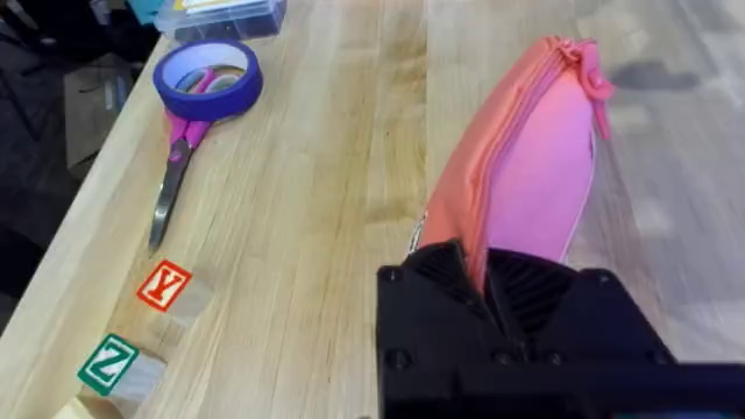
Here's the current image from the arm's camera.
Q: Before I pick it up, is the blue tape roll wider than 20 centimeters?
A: no
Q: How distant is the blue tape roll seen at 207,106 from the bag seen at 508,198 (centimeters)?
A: 28.8 centimeters
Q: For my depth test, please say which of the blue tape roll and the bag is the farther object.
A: the blue tape roll
